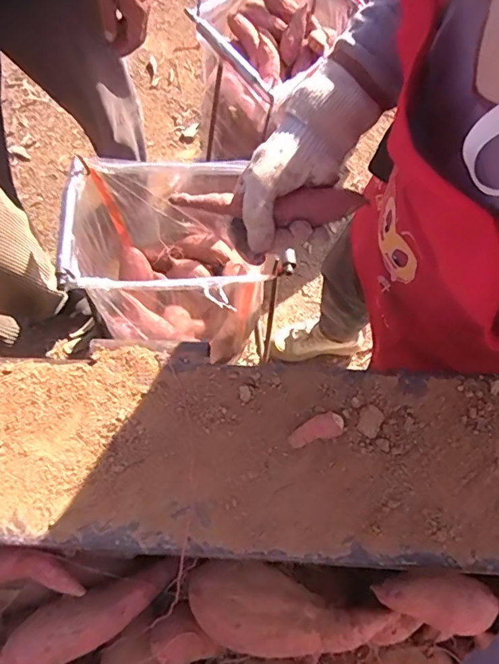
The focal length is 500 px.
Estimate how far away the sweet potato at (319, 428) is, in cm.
37.0
